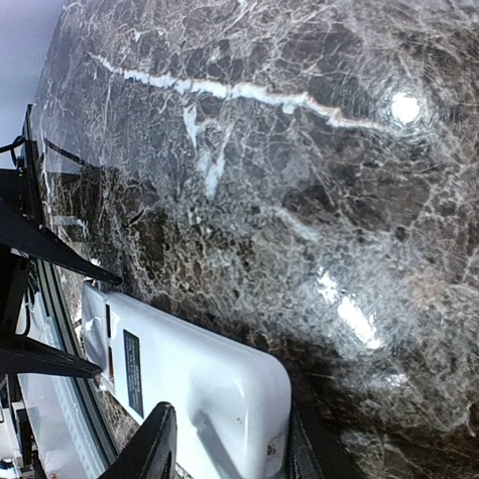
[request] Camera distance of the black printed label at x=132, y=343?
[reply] The depth of the black printed label at x=132, y=343 is 13.4 cm.
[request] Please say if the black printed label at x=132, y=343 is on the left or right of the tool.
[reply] Relative to the gripper, the black printed label at x=132, y=343 is on the left.
